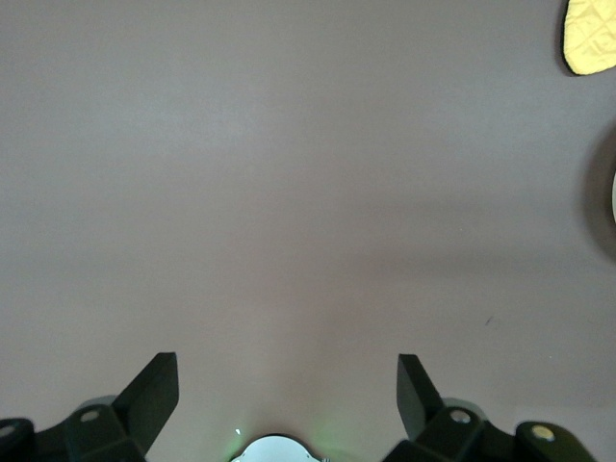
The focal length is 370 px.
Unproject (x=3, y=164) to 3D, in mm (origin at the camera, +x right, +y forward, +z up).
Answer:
(-522, 627, 121)

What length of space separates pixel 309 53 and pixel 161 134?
0.273 meters

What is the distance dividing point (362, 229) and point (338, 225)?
4.2cm

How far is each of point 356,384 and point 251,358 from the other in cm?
20.3

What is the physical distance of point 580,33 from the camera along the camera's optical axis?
1.807 ft

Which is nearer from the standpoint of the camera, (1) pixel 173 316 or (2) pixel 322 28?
(2) pixel 322 28

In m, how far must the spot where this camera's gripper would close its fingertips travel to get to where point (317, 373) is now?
0.570

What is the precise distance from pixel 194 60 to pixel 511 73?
499mm

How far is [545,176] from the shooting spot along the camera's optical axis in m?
0.613

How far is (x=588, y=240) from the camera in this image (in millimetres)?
634

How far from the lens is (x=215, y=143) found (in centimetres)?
61.2

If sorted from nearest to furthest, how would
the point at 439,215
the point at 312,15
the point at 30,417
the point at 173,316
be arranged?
the point at 312,15
the point at 439,215
the point at 173,316
the point at 30,417

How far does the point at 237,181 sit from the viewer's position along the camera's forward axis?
62.4cm

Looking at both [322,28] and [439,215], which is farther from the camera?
[439,215]

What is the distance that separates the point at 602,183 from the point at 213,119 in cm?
65.0

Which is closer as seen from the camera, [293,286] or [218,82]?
[218,82]

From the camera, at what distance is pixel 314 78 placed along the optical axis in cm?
58.7

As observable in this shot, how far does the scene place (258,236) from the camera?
0.643 m

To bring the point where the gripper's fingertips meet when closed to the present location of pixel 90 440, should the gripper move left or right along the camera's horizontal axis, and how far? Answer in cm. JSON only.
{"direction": "left", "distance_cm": 4.5}

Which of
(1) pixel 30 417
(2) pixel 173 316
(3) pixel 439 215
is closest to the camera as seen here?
(3) pixel 439 215

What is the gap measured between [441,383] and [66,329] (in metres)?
0.708

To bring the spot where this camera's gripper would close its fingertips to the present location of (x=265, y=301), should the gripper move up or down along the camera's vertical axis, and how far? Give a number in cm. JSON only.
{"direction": "down", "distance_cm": 5.7}

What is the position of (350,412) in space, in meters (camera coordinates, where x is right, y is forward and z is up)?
(0.076, 0.715, -0.341)

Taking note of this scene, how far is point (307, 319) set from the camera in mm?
675

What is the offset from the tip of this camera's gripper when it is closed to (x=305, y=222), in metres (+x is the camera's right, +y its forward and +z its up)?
(0.001, 0.472, 0.083)

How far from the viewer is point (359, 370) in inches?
27.34

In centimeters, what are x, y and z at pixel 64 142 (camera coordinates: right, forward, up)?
(-41.1, 61.8, 15.4)
